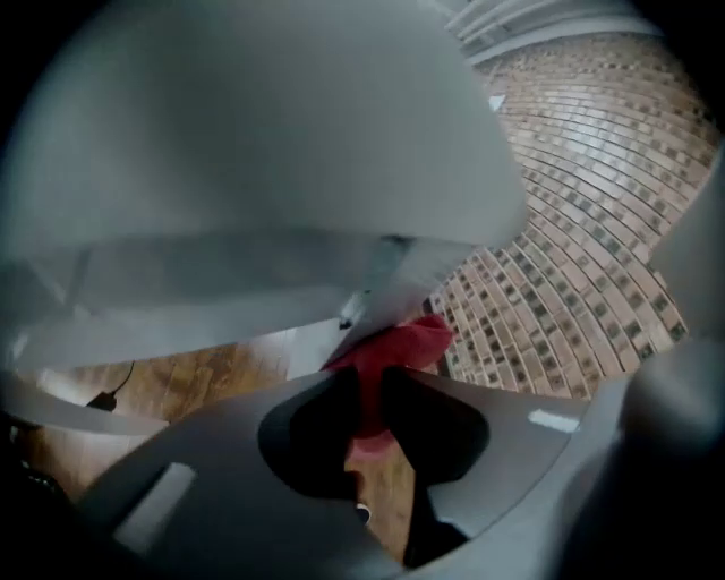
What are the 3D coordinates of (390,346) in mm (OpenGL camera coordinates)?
(16, -38, -103)

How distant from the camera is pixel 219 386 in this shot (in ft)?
1.458

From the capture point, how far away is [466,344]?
2.509 feet

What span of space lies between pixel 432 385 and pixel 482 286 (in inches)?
35.70

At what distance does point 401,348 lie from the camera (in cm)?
10.3

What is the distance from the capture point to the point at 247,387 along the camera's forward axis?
492mm

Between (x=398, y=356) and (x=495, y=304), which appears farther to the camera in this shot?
(x=495, y=304)

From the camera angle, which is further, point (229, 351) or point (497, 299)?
point (497, 299)

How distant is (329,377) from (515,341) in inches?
31.12

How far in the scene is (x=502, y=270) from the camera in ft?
2.230

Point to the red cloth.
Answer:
(394, 349)

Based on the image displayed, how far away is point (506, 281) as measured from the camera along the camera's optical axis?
25.41 inches

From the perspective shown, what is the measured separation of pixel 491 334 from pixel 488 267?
33.6cm

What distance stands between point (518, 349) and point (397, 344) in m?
0.743

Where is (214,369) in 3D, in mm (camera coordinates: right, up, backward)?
(-556, -314, -471)

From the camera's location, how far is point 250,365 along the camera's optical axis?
549 millimetres

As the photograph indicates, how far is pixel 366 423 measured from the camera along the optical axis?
90 mm

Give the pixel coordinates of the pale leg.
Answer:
(384, 283)

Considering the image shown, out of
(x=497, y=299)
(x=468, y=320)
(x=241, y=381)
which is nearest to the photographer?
(x=241, y=381)
